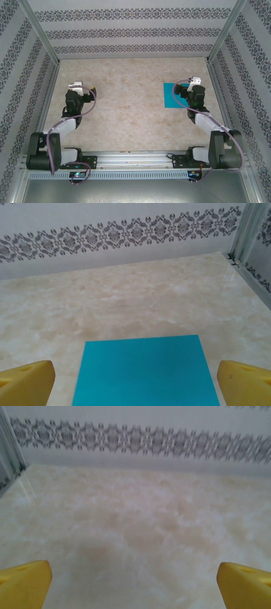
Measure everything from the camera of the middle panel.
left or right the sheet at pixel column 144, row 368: right
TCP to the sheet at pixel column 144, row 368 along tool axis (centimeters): 11.7
